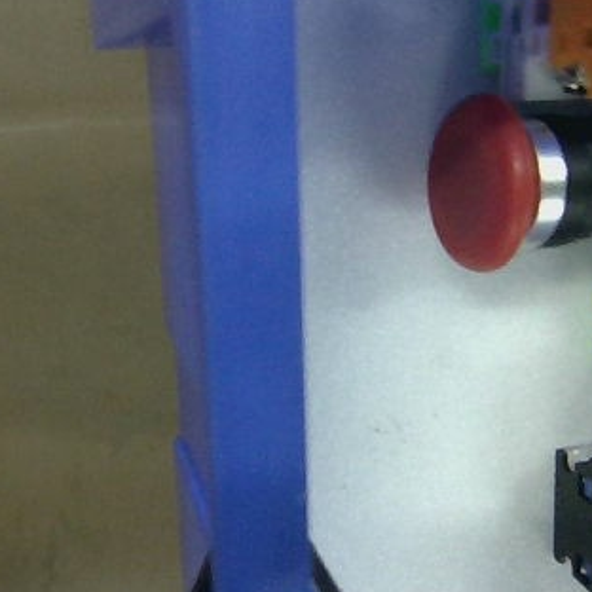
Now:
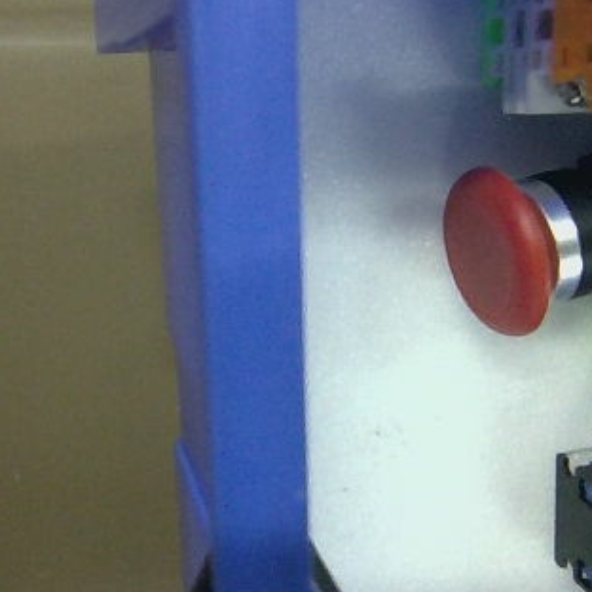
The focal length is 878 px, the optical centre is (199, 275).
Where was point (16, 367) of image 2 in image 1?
out of view
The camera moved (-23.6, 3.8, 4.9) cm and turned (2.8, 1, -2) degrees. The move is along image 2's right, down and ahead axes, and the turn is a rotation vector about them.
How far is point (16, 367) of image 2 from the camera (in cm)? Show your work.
Same point in image 1: out of view, so can't triangulate
Estimated depth ~ 33.0 cm
